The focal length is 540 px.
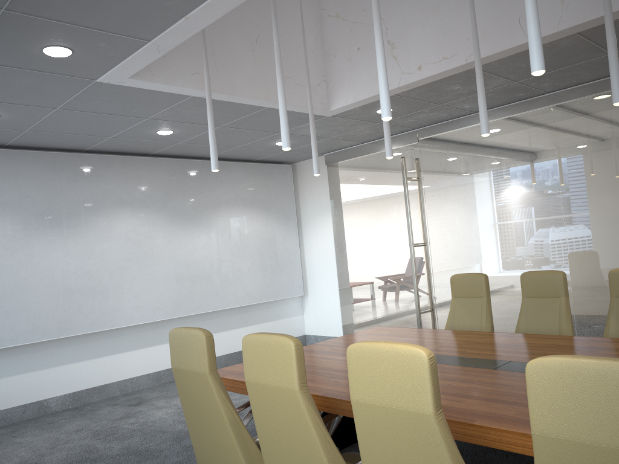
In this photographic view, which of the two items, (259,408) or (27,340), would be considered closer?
(259,408)

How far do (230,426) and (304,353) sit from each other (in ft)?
5.54

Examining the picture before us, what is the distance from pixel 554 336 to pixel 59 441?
16.9 ft

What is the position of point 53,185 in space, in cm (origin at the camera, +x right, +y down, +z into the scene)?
(-340, -62, 712)

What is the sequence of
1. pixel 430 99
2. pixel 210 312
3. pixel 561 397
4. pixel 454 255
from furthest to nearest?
pixel 210 312, pixel 454 255, pixel 430 99, pixel 561 397

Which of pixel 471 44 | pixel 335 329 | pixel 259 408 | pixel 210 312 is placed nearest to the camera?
pixel 259 408

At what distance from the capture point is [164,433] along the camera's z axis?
5.77 metres

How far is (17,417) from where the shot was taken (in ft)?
22.2

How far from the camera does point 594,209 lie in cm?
648

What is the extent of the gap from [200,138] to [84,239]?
2.10 metres

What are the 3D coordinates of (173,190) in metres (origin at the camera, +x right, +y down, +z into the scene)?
(-2.12, -0.66, 8.36)

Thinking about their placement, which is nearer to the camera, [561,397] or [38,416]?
[561,397]

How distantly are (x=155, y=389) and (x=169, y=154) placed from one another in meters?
3.55

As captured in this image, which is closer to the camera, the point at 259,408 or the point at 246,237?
the point at 259,408

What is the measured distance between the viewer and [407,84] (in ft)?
18.9

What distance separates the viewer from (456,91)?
6272 mm

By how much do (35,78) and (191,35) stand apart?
159 centimetres

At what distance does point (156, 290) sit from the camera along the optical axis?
801 centimetres

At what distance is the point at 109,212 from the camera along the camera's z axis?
7.61m

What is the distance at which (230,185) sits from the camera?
29.9 ft

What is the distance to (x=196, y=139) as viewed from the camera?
24.7ft

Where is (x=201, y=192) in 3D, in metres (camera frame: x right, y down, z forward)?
(-1.75, -0.64, 8.71)

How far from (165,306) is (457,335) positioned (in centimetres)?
472
